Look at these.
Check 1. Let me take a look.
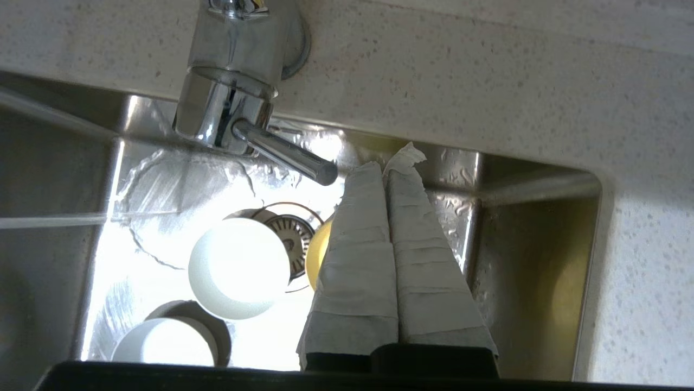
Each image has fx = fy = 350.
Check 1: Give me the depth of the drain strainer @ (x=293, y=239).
17.6 inches.
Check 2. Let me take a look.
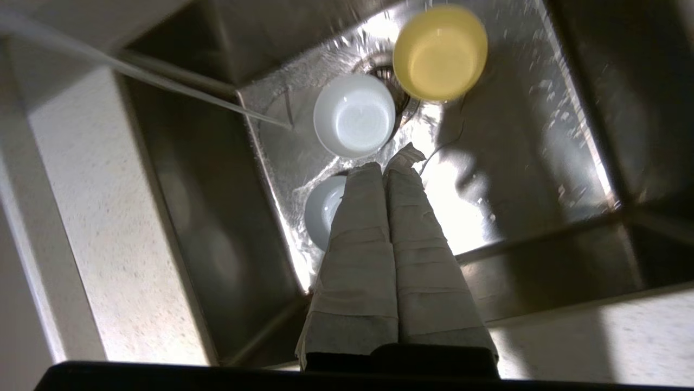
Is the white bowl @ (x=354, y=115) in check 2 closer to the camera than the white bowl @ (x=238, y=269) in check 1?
Nope.
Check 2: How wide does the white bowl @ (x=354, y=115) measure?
4.8 inches.
